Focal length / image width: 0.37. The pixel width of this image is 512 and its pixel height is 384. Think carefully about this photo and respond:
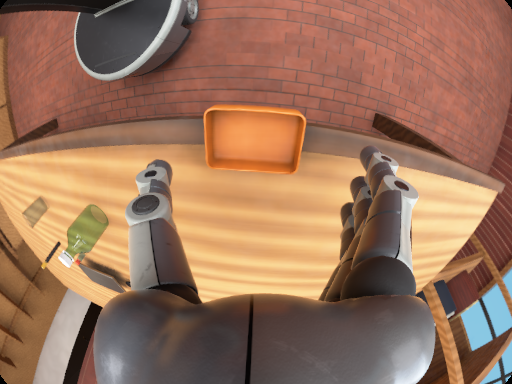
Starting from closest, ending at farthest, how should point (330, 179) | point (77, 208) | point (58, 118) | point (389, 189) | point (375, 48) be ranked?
point (389, 189) < point (330, 179) < point (77, 208) < point (375, 48) < point (58, 118)

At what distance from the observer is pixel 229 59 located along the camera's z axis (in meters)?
0.712

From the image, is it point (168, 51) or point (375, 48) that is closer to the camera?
point (168, 51)

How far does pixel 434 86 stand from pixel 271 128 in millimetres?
1264

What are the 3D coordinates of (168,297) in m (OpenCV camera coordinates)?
(-0.024, 0.029, 0.043)

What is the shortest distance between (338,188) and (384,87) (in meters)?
0.903

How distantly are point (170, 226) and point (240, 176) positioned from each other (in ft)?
0.493

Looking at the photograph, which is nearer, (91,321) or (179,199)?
(179,199)

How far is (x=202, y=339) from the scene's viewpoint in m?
0.024

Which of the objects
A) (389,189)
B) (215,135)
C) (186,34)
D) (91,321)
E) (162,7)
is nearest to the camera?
(389,189)

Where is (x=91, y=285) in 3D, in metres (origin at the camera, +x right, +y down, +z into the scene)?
(-0.853, 0.485, 0.633)

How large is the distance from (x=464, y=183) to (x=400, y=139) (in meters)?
0.495

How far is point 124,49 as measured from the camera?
454 mm

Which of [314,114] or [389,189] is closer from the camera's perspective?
[389,189]

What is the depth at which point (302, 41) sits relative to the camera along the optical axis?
64.5 centimetres

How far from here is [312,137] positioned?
0.190m

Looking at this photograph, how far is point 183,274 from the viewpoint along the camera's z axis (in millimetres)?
71

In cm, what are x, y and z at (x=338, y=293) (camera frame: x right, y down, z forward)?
(3.5, 4.3, 6.8)

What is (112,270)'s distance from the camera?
0.448m

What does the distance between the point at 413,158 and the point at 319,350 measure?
0.273 meters

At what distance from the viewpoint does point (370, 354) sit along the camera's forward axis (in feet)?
0.067

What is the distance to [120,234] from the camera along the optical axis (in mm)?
327

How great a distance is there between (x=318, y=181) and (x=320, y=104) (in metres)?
0.747
